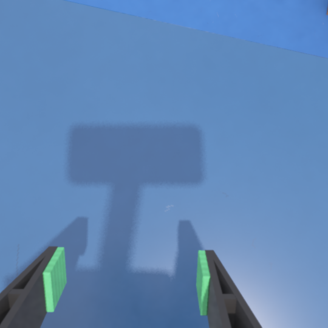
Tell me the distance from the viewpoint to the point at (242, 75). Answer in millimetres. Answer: ~197 millimetres
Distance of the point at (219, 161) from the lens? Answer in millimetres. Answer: ~182 millimetres
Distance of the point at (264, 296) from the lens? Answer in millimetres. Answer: ~162 millimetres
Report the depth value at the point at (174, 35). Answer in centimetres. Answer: ~20.6 centimetres
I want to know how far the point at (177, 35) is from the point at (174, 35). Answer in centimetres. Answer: ~0.2 centimetres
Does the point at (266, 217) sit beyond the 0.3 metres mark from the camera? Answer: No
